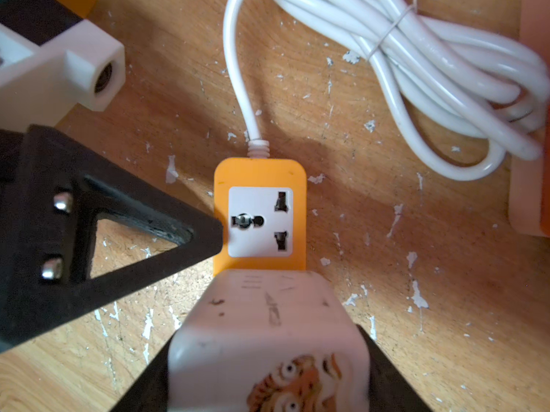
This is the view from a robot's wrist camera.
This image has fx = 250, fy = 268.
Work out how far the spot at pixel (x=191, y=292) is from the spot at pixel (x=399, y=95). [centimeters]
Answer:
approximately 17.7 cm
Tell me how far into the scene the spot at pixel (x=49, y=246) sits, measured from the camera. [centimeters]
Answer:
approximately 7.3 cm
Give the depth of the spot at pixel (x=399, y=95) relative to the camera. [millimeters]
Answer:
approximately 143 mm
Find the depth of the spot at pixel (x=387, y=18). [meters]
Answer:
approximately 0.132 m
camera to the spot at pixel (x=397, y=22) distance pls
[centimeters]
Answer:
approximately 13.0 cm
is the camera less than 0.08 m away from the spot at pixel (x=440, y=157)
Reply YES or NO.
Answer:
NO
